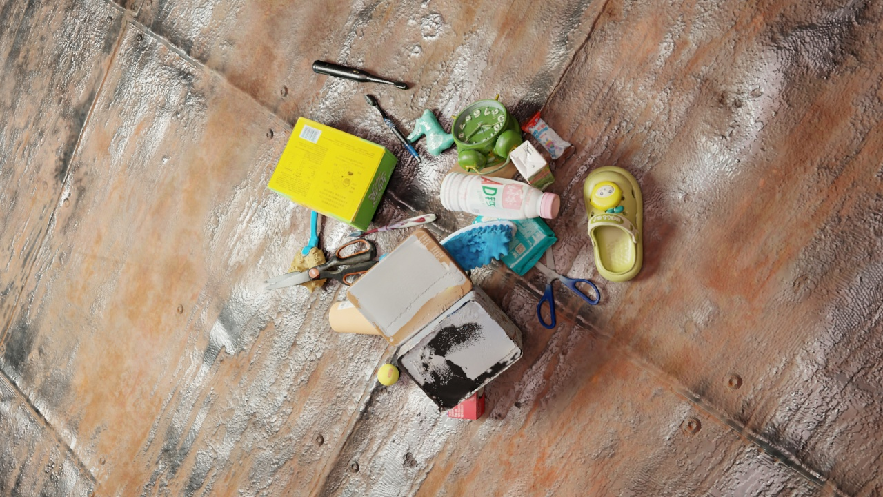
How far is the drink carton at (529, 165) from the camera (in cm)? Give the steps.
Edges: (517, 146), (547, 186)
True size across the view ≈ 8.2 cm
Size in the image = √((547 - 517)² + (186 - 146)²) = 50 px
Focal length ≈ 630 px
Distance = focal length × true size / size in the image = 630 × 8.2 / 50 = 103.3 cm
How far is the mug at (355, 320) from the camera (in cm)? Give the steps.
Edges: (331, 328), (380, 332)
True size across the view ≈ 9.3 cm
Size in the image = √((380 - 331)² + (332 - 328)²) = 49 px
Distance = focal length × true size / size in the image = 630 × 9.3 / 49 = 119.6 cm
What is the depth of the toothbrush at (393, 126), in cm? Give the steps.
Edges: (366, 94), (420, 160)
True size across the view ≈ 16.2 cm
Size in the image = √((420 - 366)² + (160 - 94)²) = 85 px
Distance = focal length × true size / size in the image = 630 × 16.2 / 85 = 120.1 cm
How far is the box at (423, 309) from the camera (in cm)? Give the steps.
Edges: (378, 262), (489, 382)
True size across the view ≈ 26.6 cm
Size in the image = √((489 - 378)² + (382 - 262)²) = 163 px
Distance = focal length × true size / size in the image = 630 × 26.6 / 163 = 102.8 cm
